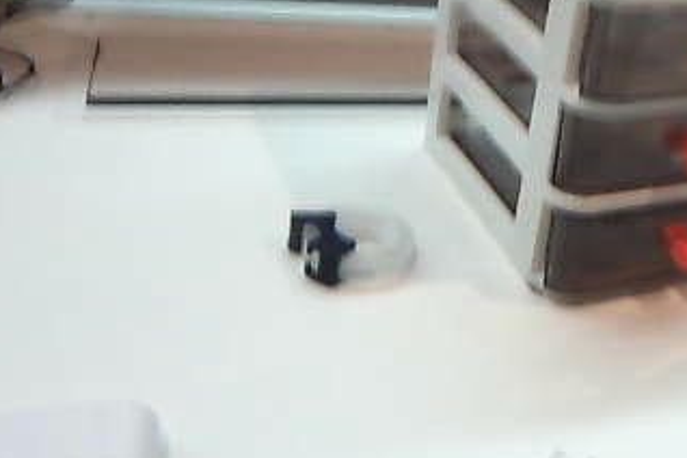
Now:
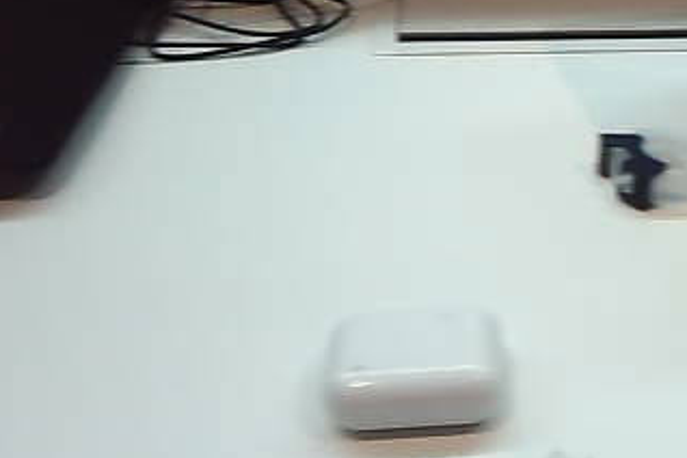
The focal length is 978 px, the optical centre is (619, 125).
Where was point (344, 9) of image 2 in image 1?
[30, 67]
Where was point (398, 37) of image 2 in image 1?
[88, 100]
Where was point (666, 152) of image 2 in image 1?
[359, 228]
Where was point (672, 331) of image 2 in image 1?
[345, 412]
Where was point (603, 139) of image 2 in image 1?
[295, 217]
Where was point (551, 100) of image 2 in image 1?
[251, 171]
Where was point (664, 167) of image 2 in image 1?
[353, 246]
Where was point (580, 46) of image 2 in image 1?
[288, 112]
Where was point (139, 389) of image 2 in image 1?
out of view
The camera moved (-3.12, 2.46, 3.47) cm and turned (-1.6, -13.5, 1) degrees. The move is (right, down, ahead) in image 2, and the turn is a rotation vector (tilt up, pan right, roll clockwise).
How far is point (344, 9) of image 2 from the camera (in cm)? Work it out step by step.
Match in image 1: (30, 67)
Lens distortion: small
With the camera's turn undone = (30, 67) rotated by (1.6, 13.5, -1) degrees = (308, 54)
Parallax in y = 54 - 9 = 45 px
Pixels from centre = 54 - 125 = -71 px
Depth = (focal length · move down - pixels from centre · move ahead) / parallax = (978 · 2.46 - (-71) · 3.47) / 45 = (2405.88 - (-246.37)) / 45 = 2652.25 / 45 = 58.9 cm
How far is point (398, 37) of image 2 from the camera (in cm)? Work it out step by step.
Match in image 1: (88, 100)
Lens distortion: small
With the camera's turn undone = (88, 100) rotated by (1.6, 13.5, -1) degrees = (356, 83)
Parallax in y = 83 - 37 = 46 px
Pixels from centre = 83 - 125 = -42 px
Depth = (focal length · move down - pixels from centre · move ahead) / parallax = (978 · 2.46 - (-42) · 3.47) / 46 = (2405.88 - (-145.74)) / 46 = 2551.62 / 46 = 55.5 cm
